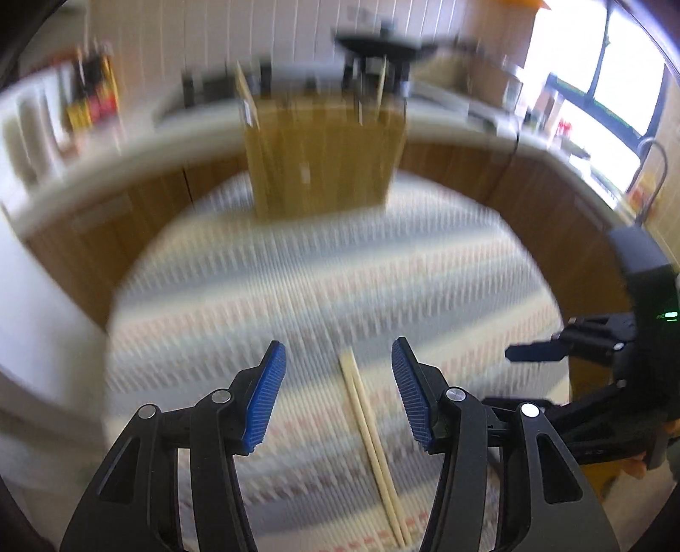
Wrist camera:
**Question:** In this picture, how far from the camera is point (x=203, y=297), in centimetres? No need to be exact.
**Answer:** About 26cm

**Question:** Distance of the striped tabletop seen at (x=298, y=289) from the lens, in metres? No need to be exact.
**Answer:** About 0.28m

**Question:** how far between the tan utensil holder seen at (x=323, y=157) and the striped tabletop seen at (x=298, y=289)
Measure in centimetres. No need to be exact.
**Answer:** About 15cm

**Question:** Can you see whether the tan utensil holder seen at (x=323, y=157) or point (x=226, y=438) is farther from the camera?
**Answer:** The tan utensil holder seen at (x=323, y=157)

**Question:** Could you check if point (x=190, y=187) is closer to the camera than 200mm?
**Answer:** No

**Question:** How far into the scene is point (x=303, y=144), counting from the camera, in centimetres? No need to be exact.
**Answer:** About 24cm

